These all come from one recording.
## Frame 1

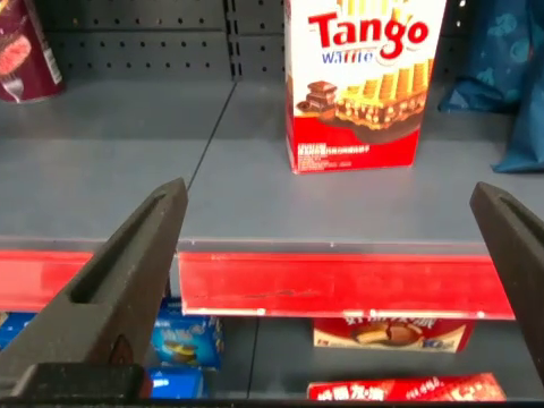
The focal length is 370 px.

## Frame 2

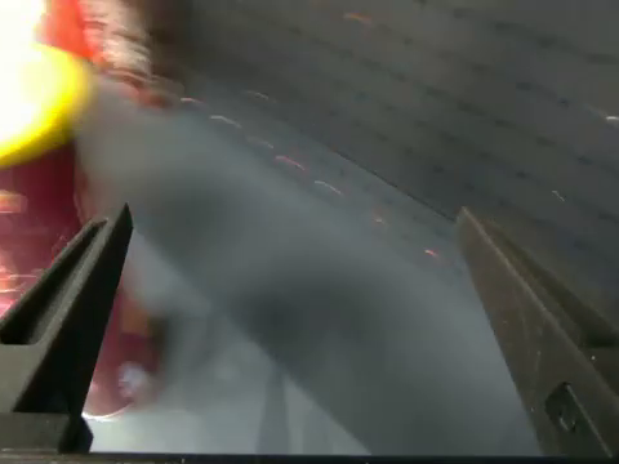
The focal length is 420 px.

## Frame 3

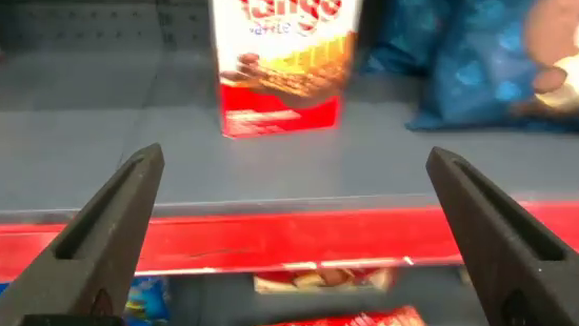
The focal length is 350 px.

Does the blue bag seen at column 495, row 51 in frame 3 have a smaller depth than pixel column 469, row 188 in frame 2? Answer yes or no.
yes

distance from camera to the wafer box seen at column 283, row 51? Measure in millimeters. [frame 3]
296 mm

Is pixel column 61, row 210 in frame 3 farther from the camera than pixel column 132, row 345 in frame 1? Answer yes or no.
yes

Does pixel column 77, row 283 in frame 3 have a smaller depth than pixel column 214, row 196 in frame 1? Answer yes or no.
yes

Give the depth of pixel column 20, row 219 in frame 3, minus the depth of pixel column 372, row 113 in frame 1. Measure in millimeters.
-55 mm

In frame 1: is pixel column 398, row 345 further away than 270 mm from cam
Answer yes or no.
yes

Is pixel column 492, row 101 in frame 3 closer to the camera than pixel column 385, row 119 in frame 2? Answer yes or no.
yes

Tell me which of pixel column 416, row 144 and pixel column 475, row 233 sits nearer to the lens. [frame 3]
pixel column 475, row 233

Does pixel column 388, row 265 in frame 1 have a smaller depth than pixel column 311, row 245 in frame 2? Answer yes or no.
yes

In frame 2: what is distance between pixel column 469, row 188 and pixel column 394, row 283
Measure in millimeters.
100 mm

